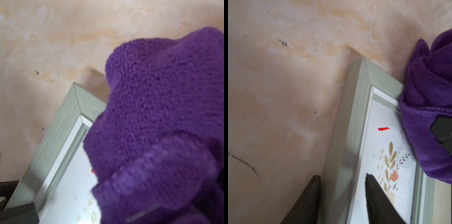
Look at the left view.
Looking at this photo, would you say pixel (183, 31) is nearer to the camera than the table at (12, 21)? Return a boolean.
true
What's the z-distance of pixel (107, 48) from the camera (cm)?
approx. 16.2 centimeters
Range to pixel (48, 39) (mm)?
approx. 187 millimeters
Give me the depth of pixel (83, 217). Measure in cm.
approx. 14.8 centimeters
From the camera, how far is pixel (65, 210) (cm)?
approx. 15.4 centimeters
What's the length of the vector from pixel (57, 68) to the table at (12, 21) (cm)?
approx. 8.7 centimeters
